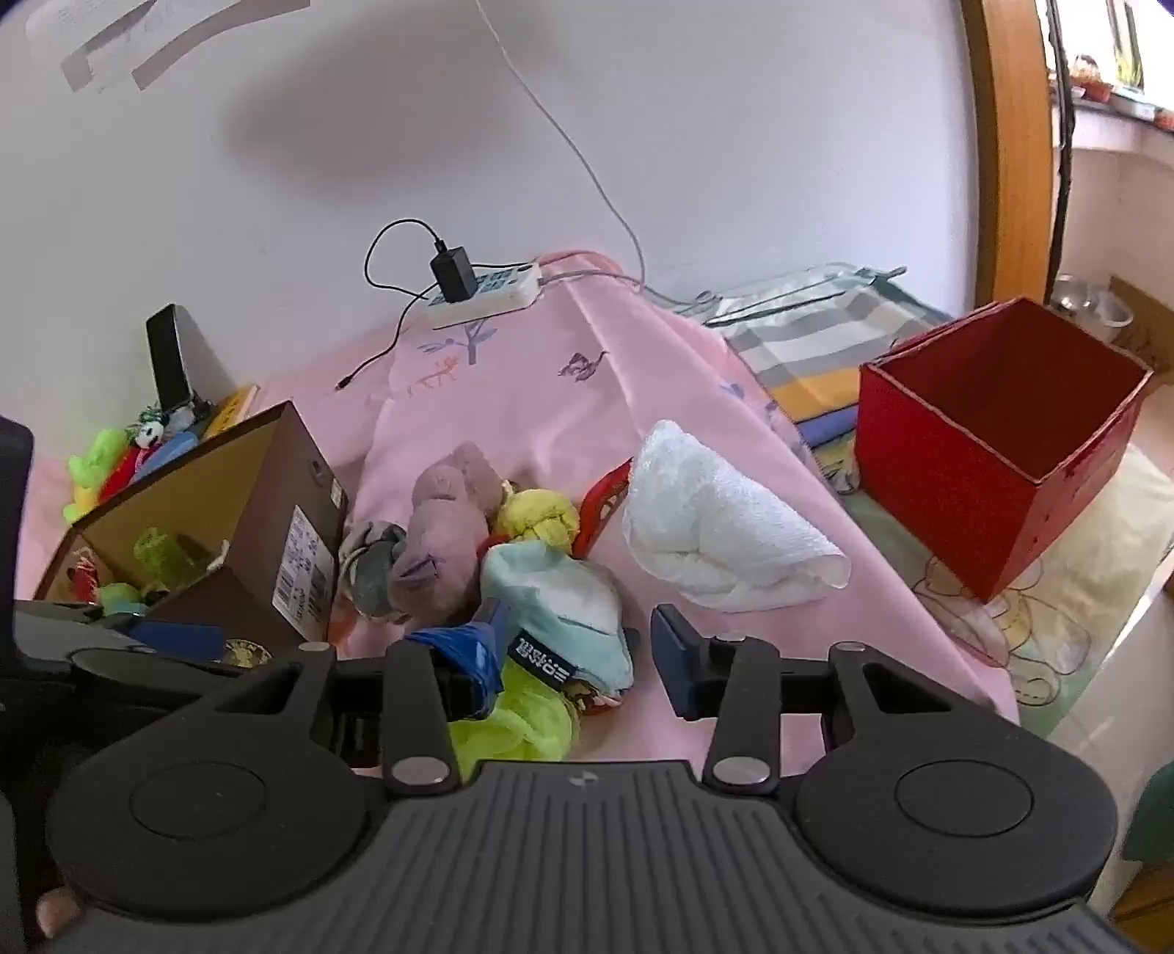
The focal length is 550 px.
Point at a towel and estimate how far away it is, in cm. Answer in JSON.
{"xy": [703, 528], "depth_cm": 29.3}
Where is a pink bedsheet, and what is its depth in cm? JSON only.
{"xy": [560, 389], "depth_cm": 53.4}
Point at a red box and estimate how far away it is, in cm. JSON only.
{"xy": [996, 422], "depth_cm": 51.7}
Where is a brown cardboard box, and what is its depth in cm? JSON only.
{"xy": [258, 488], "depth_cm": 28.9}
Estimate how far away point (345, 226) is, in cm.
69.8
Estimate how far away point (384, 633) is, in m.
0.322
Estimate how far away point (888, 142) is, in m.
0.824
